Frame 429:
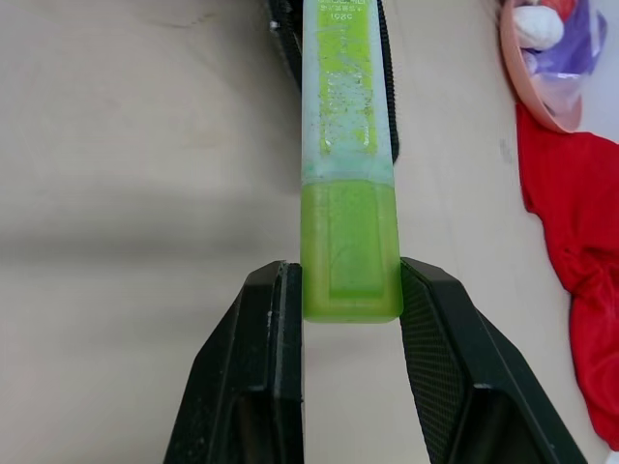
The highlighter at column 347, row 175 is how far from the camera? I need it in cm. 9.9 cm.
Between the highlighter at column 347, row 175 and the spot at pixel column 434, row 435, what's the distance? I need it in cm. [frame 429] 6.1 cm.
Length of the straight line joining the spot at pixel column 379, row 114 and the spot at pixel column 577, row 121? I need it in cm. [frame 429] 55.3 cm.
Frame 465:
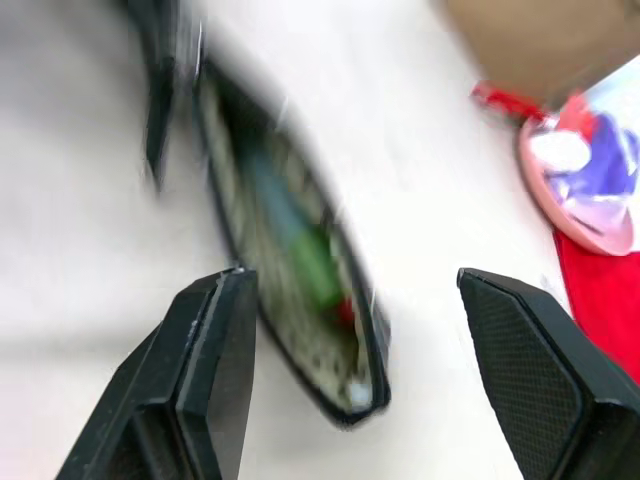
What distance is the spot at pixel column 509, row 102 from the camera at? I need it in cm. 47.5 cm.
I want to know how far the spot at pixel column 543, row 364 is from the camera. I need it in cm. 6.5 cm.
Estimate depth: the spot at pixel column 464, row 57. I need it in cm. 52.1 cm.
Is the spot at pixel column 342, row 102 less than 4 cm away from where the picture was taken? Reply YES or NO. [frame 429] NO.
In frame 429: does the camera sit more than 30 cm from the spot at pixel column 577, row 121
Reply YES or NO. YES.
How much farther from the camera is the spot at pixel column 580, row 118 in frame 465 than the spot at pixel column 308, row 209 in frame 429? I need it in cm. 37.0 cm.
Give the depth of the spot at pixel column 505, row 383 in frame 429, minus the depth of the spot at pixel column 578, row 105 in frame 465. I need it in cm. -41.0 cm.
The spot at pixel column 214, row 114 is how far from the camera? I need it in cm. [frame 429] 21.2 cm.
